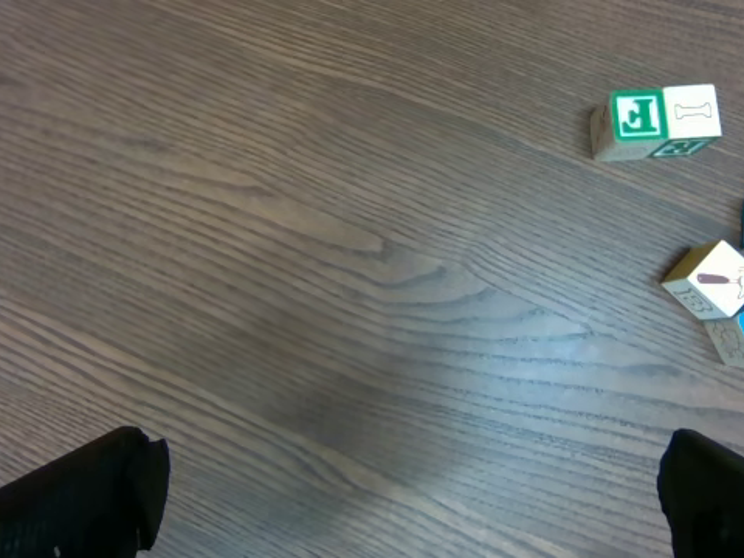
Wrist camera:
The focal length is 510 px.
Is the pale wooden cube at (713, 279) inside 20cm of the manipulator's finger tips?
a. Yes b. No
b
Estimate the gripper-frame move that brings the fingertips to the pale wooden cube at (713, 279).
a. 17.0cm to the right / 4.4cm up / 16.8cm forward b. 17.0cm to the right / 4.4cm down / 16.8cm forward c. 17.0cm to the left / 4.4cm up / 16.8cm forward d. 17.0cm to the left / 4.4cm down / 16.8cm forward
b
